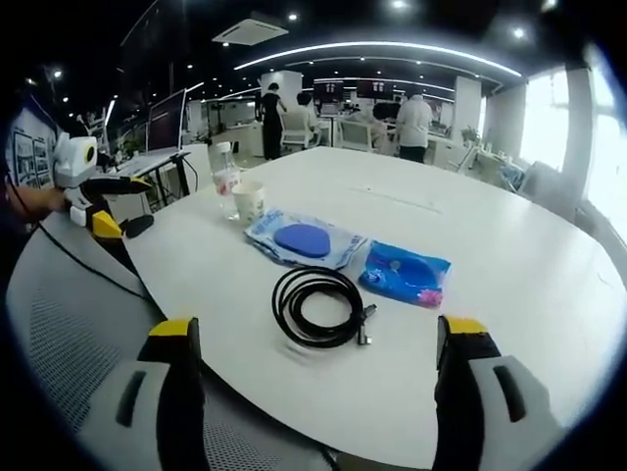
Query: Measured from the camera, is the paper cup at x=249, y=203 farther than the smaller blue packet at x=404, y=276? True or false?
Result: true
